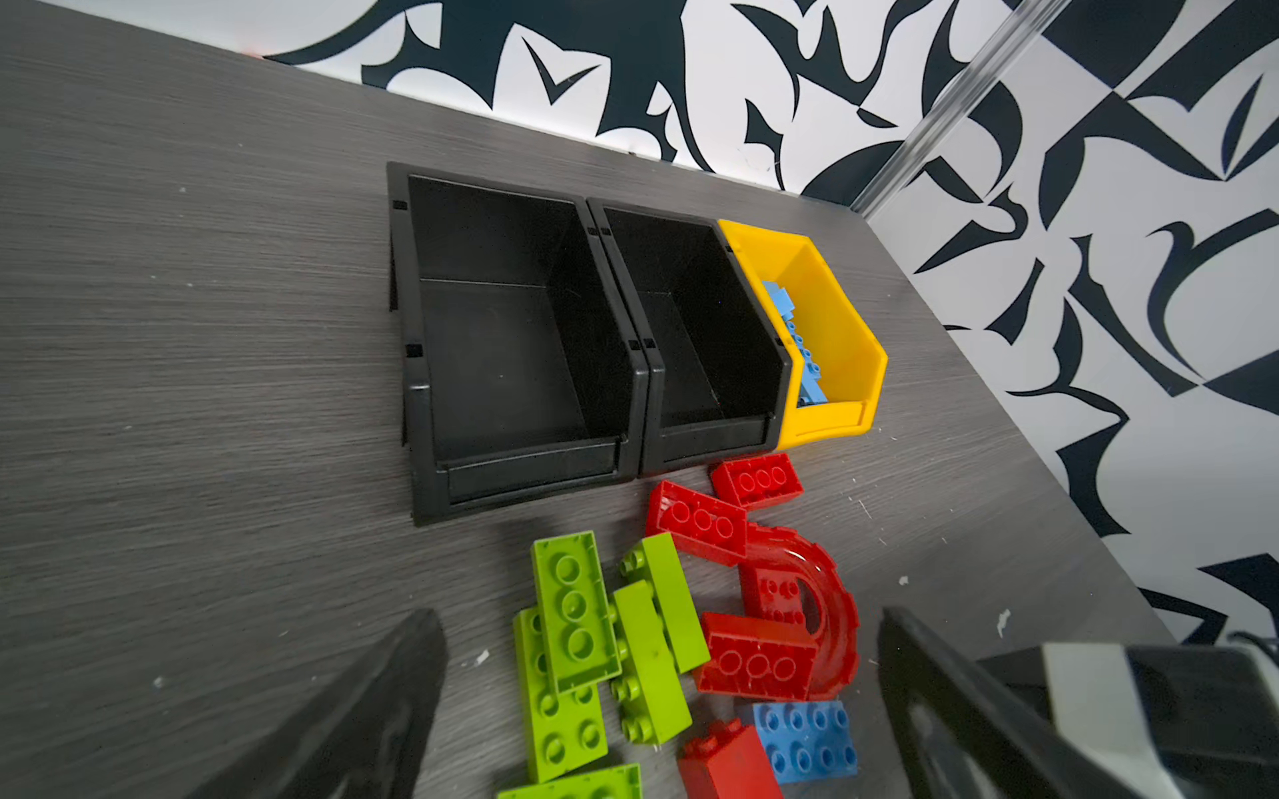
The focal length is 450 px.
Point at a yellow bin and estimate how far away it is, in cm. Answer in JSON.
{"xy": [779, 259], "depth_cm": 44.4}
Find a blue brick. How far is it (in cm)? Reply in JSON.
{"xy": [806, 739], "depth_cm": 24.4}
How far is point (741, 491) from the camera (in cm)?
31.7
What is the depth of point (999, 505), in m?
0.49
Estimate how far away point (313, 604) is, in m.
0.20
